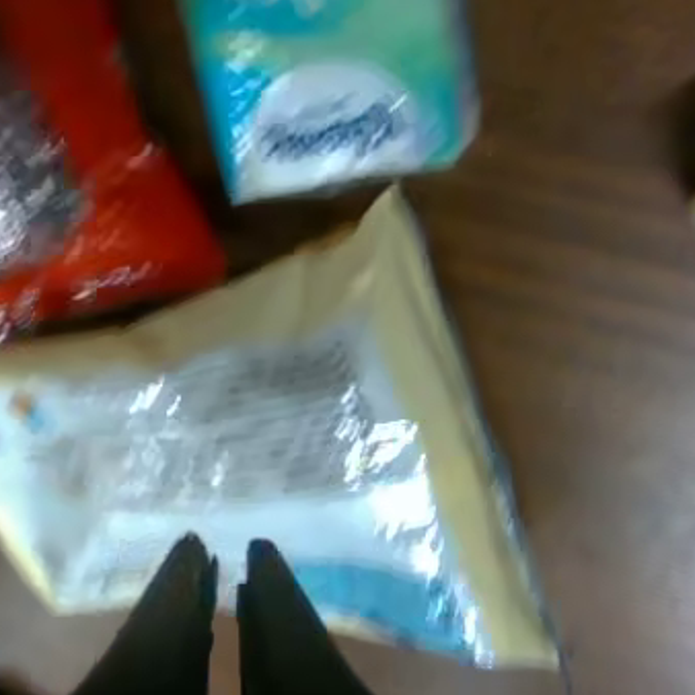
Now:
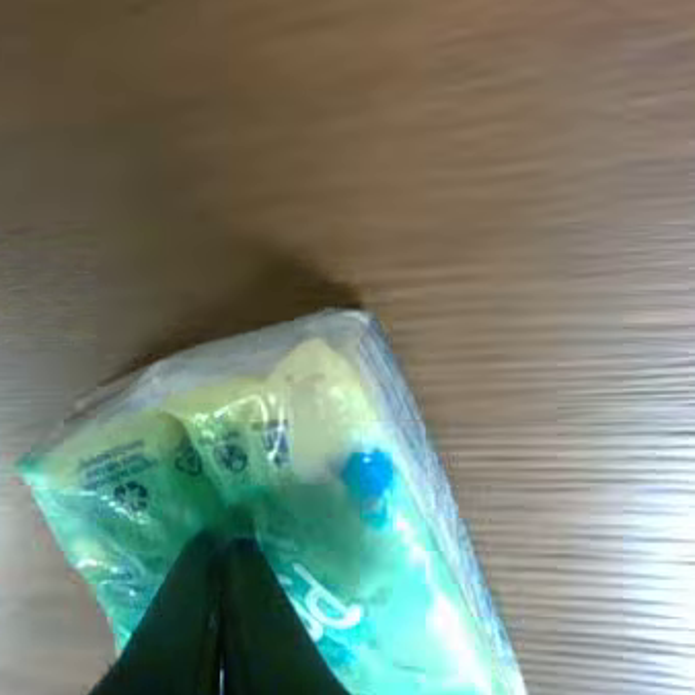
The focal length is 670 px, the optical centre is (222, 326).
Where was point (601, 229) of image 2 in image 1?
out of view
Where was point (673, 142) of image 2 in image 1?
out of view
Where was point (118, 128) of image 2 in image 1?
out of view
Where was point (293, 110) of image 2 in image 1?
out of view
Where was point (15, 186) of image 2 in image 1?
out of view
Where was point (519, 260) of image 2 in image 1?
out of view
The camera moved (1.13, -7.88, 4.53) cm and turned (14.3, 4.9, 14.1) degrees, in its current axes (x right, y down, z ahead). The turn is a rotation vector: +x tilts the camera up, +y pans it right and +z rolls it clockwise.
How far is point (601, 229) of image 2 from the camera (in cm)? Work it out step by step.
In image 1: out of view, so can't triangulate
Depth ≈ 8.8 cm
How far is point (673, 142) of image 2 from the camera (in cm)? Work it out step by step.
In image 1: out of view, so can't triangulate
Depth ≈ 8.3 cm
